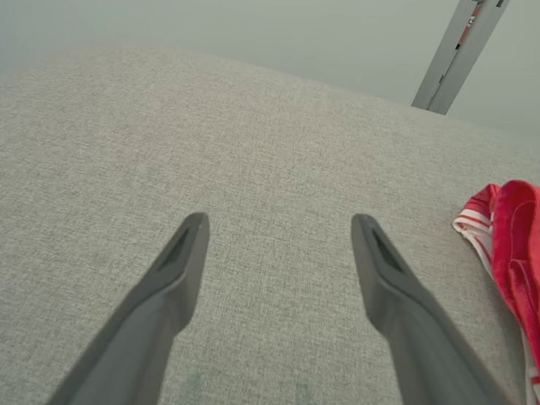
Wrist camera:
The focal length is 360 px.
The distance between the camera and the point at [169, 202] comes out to 21.8 cm.
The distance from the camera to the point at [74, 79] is 32.3 cm.
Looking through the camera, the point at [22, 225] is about 18.9 cm away.
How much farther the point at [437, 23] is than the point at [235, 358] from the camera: 46.3 cm.
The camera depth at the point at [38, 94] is 29.4 cm.
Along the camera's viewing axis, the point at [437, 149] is 33.2 cm out.
